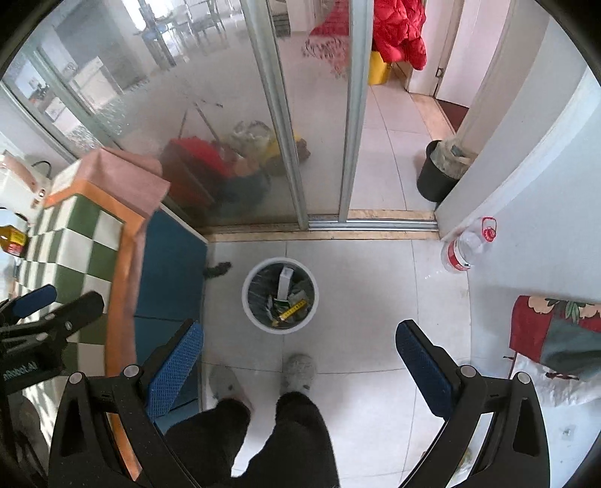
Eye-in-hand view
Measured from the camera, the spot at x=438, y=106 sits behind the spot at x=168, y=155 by 719 mm.
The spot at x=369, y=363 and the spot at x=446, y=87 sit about 2001 mm from each other.
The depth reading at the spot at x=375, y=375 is 852 mm.
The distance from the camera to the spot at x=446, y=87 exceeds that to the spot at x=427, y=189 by 181 mm.
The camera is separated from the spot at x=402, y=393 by 809 mm.
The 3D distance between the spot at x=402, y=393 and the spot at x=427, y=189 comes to 974 mm.
